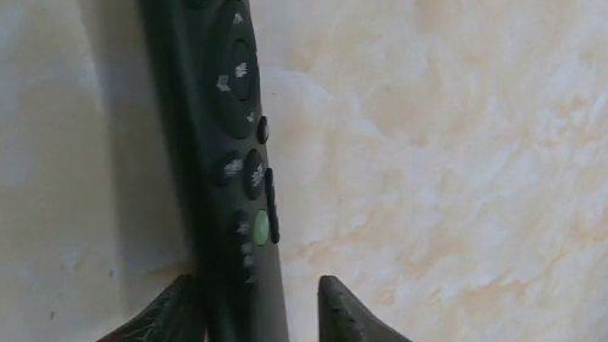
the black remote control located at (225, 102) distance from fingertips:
0.057m
